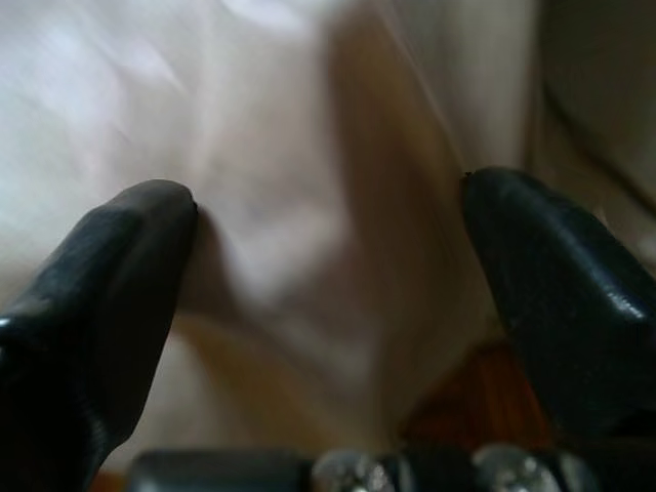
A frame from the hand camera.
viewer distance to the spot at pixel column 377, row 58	0.083 m.
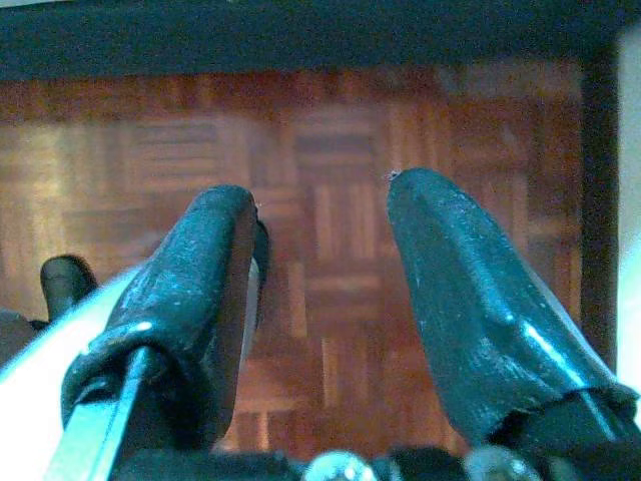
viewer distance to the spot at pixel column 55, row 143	0.642 m.
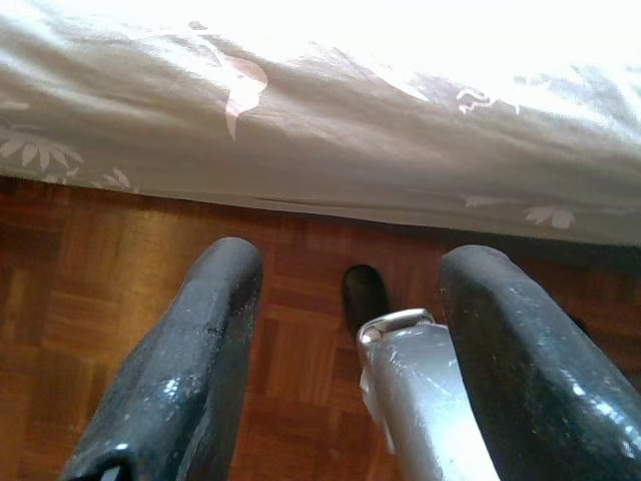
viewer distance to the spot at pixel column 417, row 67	0.254 m.
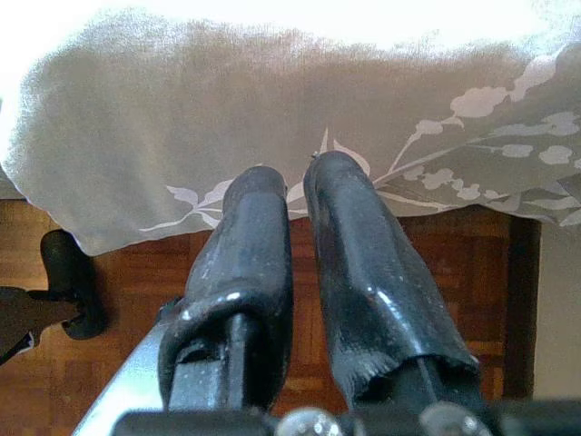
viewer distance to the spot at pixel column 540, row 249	0.653 m.
